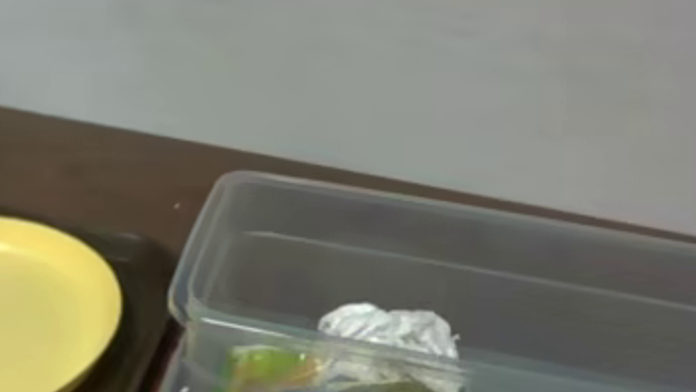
- Depth estimate for the spot at column 556, row 206, please.
- Estimated at 63.9 centimetres.
- Distance of the spot at column 1, row 75 from the lens?
- 60.1 centimetres.
- Can you tell if the spot at column 522, row 31 is closer to the camera than the spot at column 349, row 230?
- No
- If I'm looking through this camera, how far away is the spot at column 47, row 310?
- It's roughly 35.3 centimetres from the lens.
- Depth-wise, which is further back, the spot at column 304, row 175 or the spot at column 624, row 380?
- The spot at column 304, row 175, by depth.
- how far away is the spot at column 1, row 75 from the spot at column 556, row 206
- Around 54.3 centimetres.
- The spot at column 522, row 31 from the spot at column 624, row 380, distance?
- I get 30.2 centimetres.
